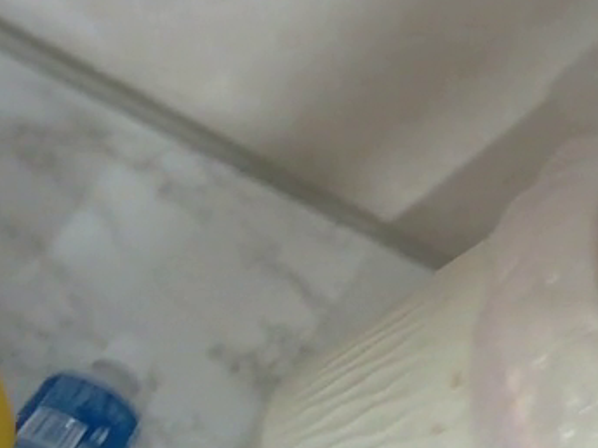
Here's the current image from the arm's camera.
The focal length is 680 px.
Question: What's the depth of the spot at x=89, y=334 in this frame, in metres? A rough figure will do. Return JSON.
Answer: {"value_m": 0.45}

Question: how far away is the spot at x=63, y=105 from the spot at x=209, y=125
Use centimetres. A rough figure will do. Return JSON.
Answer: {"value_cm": 13}

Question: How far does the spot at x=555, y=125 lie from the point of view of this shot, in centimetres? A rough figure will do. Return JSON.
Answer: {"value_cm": 56}

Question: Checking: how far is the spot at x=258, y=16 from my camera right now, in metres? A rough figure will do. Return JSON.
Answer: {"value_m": 0.50}

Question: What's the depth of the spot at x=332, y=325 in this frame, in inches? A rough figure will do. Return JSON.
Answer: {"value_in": 23}

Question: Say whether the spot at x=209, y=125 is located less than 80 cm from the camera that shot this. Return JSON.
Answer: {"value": true}

